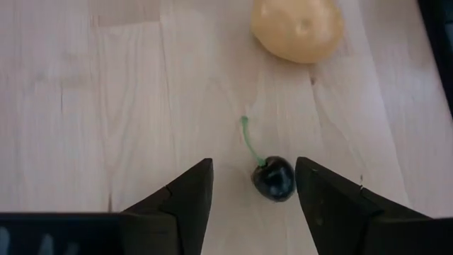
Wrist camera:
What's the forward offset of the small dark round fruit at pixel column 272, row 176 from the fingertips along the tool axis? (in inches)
0.6 in
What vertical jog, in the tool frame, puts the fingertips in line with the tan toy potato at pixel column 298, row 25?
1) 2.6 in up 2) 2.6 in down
1) 2.6 in up
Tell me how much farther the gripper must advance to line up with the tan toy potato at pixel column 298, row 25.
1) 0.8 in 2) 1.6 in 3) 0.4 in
2) 1.6 in
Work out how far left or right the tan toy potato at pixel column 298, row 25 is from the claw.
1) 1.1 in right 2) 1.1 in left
1) 1.1 in right
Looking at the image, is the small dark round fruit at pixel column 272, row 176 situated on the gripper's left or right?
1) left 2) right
2) right
